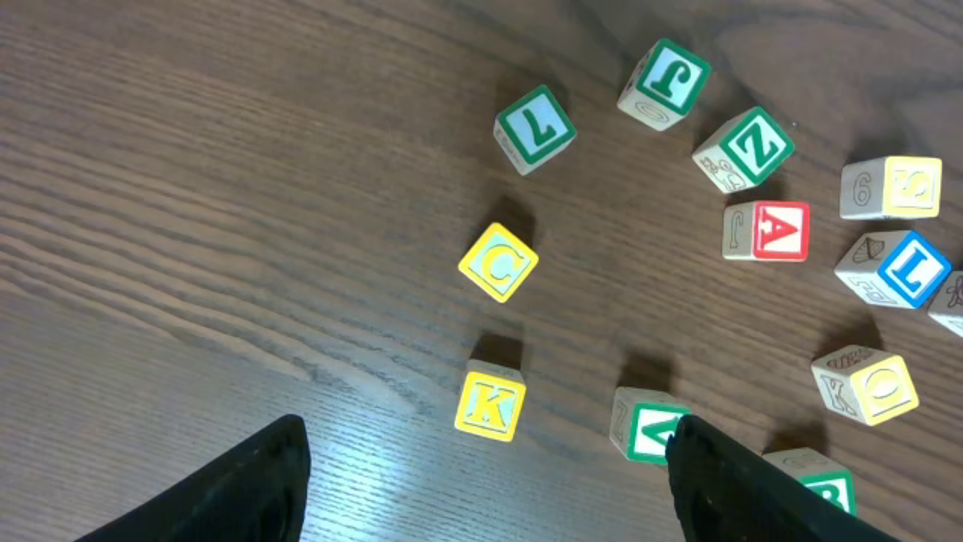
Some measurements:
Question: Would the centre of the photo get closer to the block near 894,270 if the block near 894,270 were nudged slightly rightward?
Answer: no

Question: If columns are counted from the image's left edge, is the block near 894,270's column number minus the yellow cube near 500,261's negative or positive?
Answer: positive

